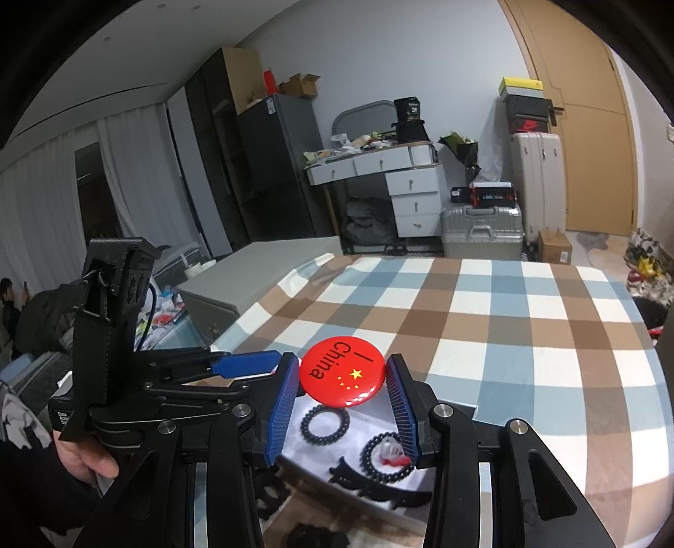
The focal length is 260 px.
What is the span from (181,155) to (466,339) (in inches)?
134.19

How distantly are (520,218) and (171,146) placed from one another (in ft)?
11.699

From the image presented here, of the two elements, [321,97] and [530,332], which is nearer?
[530,332]

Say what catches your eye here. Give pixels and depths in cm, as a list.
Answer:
- red badge [342,376]: 11.6 cm

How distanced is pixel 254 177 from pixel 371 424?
2.280 metres

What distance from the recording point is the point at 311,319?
450mm

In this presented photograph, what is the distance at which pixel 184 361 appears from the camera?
0.165m

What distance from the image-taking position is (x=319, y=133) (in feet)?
6.627

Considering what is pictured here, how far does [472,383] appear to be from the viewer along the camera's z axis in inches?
9.74

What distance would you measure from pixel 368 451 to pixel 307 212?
194.8 cm

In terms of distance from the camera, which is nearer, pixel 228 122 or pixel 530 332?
pixel 530 332

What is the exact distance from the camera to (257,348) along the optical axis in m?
0.408

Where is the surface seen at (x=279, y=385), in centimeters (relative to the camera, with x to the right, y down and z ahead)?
(-2.3, 3.4, 8.9)

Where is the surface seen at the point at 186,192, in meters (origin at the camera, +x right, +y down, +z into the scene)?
(-1.920, -1.237, 2.587)

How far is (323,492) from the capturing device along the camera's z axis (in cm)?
18.1

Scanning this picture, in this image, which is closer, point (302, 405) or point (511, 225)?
point (302, 405)

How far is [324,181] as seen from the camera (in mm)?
1801

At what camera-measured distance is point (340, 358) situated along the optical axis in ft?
0.403
